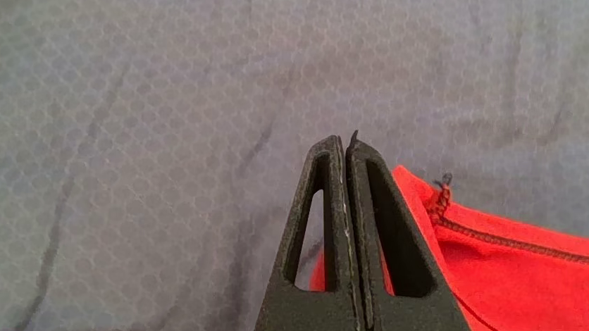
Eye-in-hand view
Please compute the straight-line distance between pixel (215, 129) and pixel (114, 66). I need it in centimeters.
About 5.0 centimeters.
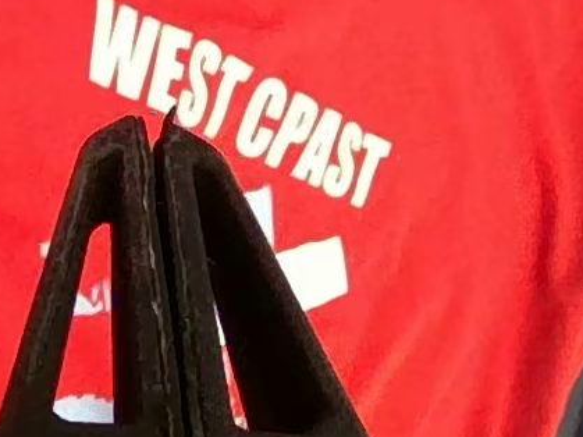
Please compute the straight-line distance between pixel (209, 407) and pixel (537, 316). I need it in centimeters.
About 33.4 centimeters.
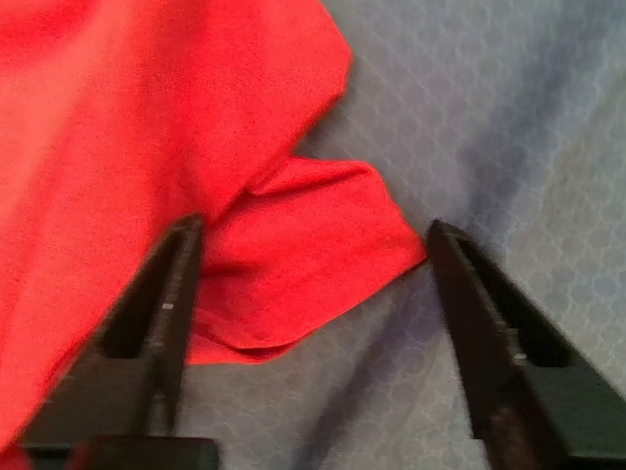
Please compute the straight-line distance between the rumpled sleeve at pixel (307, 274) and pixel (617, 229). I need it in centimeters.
About 9.5 centimeters.
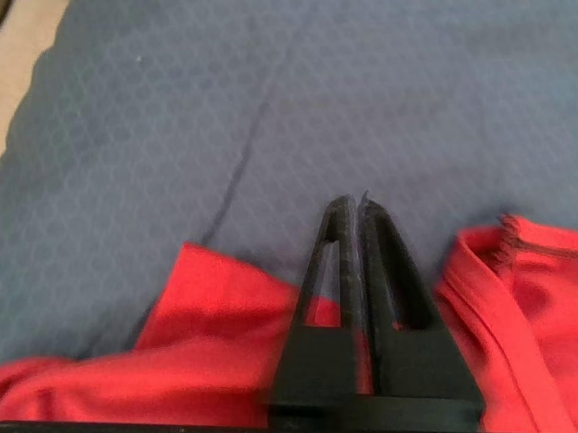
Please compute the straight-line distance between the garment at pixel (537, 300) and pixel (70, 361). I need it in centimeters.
About 17.6 centimeters.
